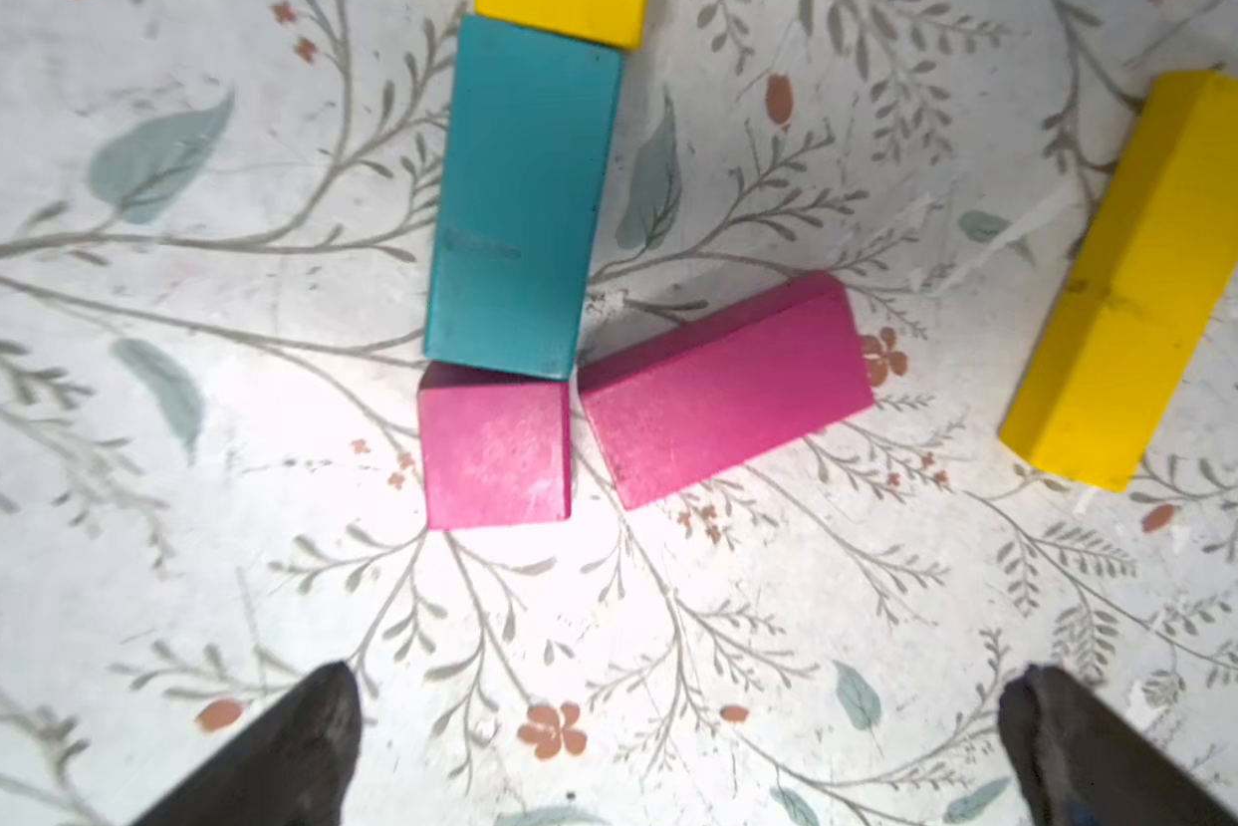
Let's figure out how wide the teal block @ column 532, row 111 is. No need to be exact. 0.03 m
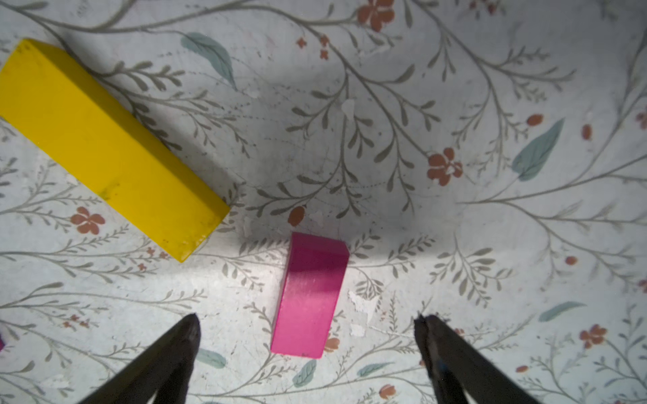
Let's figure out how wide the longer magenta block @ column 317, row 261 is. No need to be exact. 0.03 m
